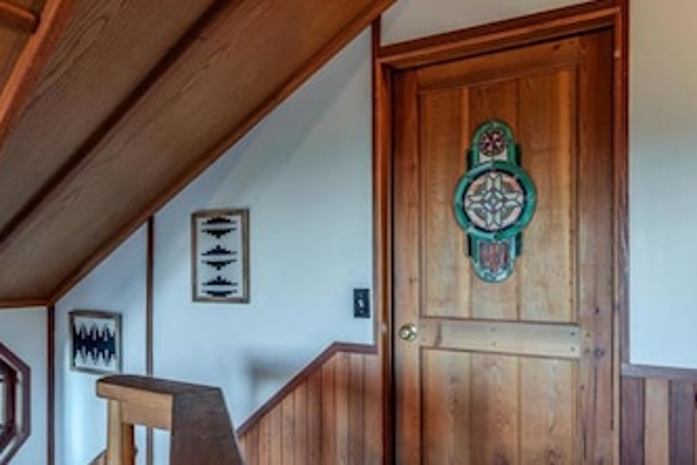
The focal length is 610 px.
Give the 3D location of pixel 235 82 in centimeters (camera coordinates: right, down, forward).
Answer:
(-44, -57, 235)

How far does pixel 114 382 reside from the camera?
147cm

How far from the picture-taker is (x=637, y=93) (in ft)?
6.25

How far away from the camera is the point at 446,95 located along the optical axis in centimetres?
228

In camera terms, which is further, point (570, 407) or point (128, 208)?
point (128, 208)

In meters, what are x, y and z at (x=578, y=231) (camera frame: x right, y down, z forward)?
(0.76, 0.00, 2.04)

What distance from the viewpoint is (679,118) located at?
1.85 meters

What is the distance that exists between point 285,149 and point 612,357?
146 centimetres

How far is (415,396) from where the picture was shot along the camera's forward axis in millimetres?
2288

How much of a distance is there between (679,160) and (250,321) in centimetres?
173

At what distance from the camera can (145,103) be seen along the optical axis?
215 centimetres

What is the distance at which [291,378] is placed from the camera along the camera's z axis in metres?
2.50

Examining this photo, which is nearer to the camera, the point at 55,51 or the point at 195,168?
the point at 55,51

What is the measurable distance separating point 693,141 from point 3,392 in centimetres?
346

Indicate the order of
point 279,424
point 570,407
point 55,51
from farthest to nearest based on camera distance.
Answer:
point 279,424, point 570,407, point 55,51

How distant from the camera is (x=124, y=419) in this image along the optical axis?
1435mm

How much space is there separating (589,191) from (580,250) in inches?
7.6

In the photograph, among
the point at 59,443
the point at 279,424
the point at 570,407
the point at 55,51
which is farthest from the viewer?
the point at 59,443

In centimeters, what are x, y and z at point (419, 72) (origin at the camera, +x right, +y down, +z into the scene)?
(26, -60, 234)

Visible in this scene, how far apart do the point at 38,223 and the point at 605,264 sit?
2.24m

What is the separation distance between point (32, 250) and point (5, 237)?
21cm

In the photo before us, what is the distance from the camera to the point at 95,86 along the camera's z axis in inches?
78.3

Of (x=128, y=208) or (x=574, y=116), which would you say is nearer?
(x=574, y=116)
